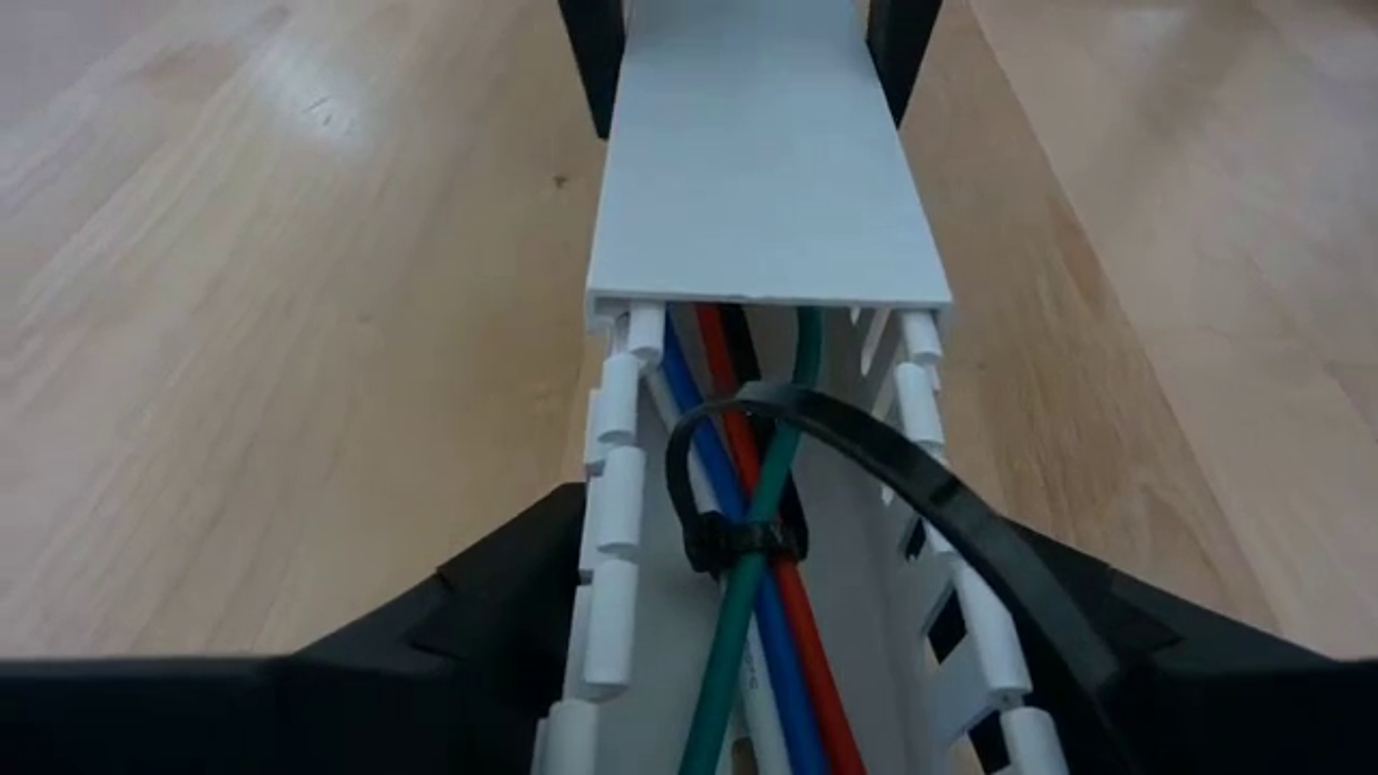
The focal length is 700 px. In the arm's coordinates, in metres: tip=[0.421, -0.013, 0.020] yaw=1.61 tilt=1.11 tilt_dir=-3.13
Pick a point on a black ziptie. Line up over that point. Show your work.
Black ziptie: at (722, 528)
Where the gripper would land: (758, 515)
Gap right in the image ≈ -0.006 m
Gap up in the image ≈ -0.004 m
Image right, in the arm's axes = (cos(yaw), sin(yaw)) = (cos(1.61), sin(1.61)) = (-0.039, 0.999)
Image up, in the arm's axes = (-sin(yaw), cos(yaw)) = (-0.999, -0.039)
Move = gap right × image right + gap up × image up = -0.006 × (-0.039, 0.999) + (-0.004) × (-0.999, -0.039) = (0.004, -0.006) m
New position = tip + move = (0.421, -0.013) + (0.004, -0.006) = (0.425, -0.019) m
Length of the move = √(0.004² + (-0.006)²) = 0.007 m
Lined up before the move (within 0.02 m)? 0.007 < 0.02, so yes
